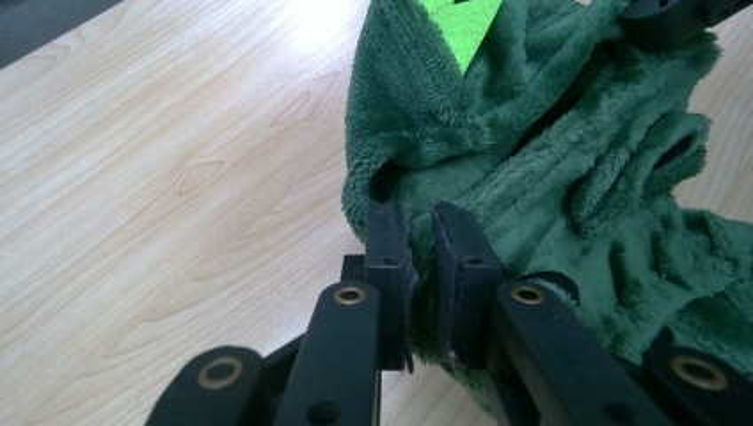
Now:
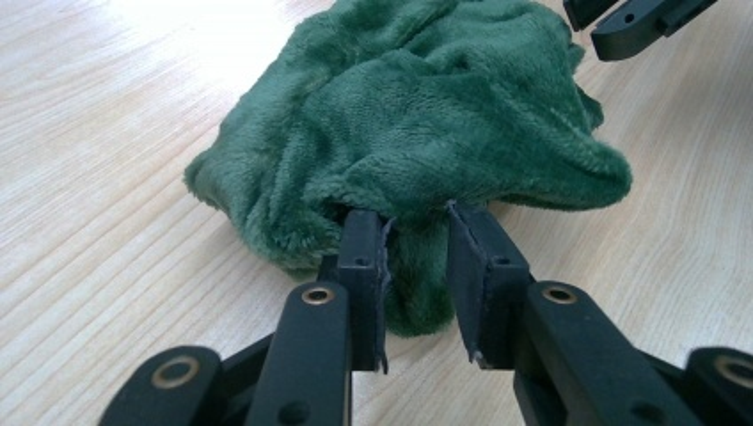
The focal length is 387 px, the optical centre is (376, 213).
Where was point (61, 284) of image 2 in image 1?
out of view
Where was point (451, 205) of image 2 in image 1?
on the gripper
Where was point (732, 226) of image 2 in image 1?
out of view
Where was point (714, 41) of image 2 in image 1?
out of view
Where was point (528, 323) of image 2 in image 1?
on the gripper
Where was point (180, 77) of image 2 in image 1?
hidden
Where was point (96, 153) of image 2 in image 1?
hidden
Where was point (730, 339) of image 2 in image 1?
out of view
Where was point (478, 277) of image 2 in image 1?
on the gripper
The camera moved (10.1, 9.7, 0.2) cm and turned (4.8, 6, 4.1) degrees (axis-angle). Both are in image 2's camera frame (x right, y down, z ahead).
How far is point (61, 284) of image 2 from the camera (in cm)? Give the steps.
In image 1: out of view, so can't triangulate
Depth ≈ 15.1 cm
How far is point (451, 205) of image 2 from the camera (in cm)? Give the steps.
In image 1: it moves with the camera, so can't triangulate
Depth ≈ 9.6 cm
